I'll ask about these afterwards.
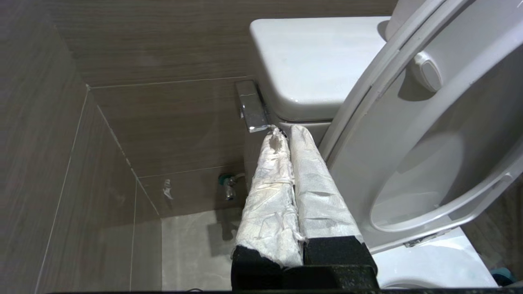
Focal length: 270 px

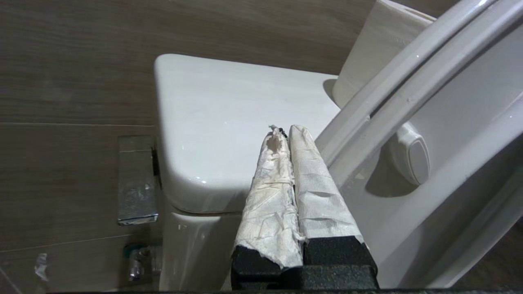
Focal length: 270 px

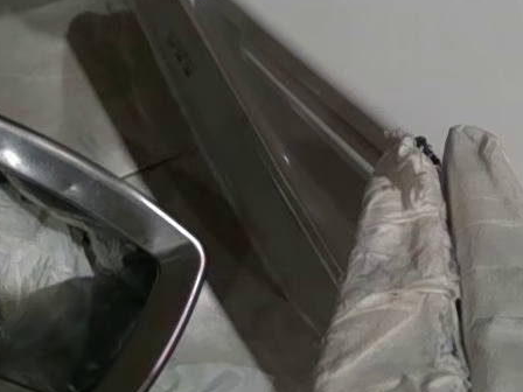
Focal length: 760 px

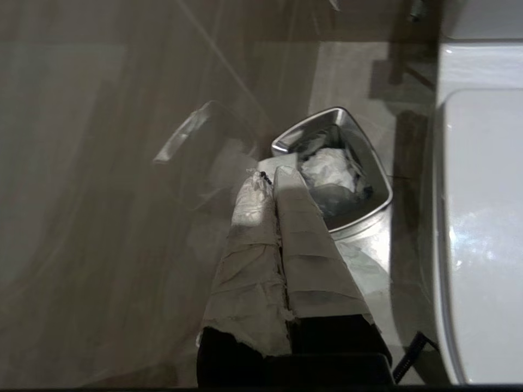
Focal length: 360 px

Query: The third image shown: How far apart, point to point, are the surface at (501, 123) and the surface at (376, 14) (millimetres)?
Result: 90
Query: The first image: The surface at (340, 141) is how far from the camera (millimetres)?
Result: 255
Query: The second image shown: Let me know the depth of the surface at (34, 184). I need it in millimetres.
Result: 433
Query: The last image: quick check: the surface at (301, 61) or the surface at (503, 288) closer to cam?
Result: surface at (503, 288)
